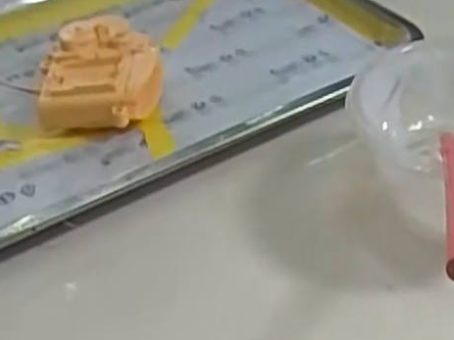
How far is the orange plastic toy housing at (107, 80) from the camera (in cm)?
48.3
